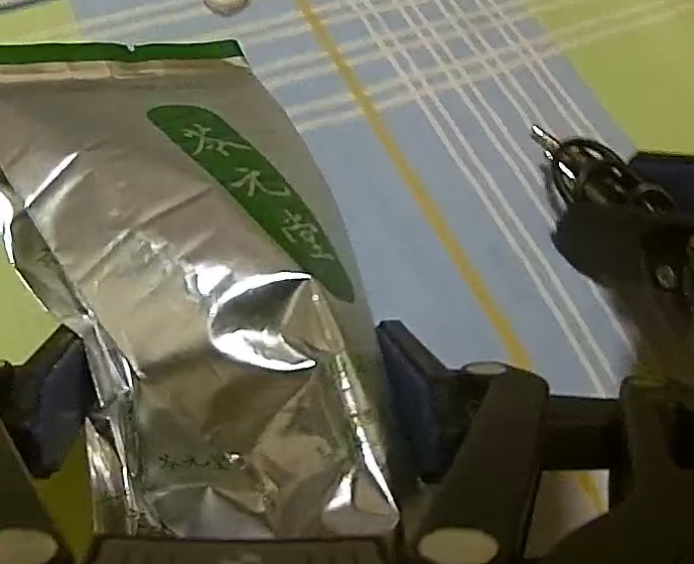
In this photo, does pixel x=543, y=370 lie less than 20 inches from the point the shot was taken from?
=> yes
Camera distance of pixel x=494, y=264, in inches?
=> 7.8 inches
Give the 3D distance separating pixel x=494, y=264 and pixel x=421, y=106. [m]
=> 0.053 metres
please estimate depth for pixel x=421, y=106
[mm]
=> 217 millimetres
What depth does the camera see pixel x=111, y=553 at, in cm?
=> 6.3 centimetres
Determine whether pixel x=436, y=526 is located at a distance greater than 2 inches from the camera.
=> yes
